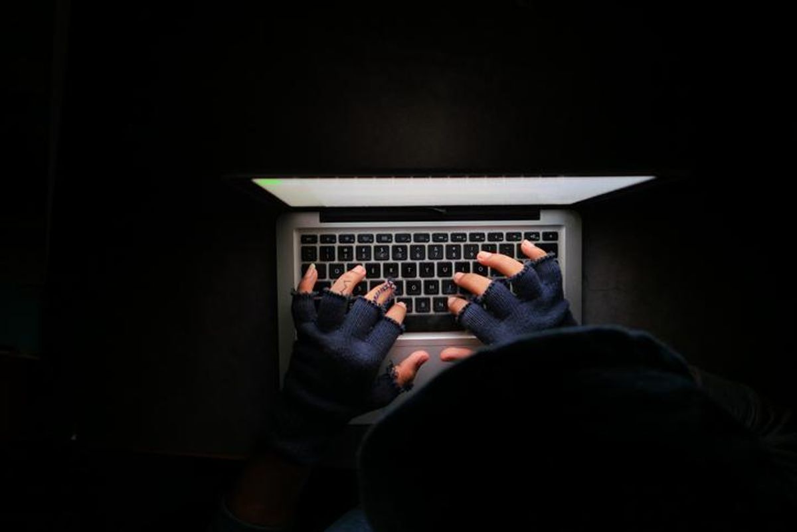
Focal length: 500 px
max dimension of the laptop keyboard = 9.7 inches
real length of the laptop hinge = 8.2 inches
the navy blue glove @ (331, 371) physical width = 4.0 inches
3D dist the laptop keyboard @ (417, 264) to the laptop hinge @ (427, 213) = 2.0 inches
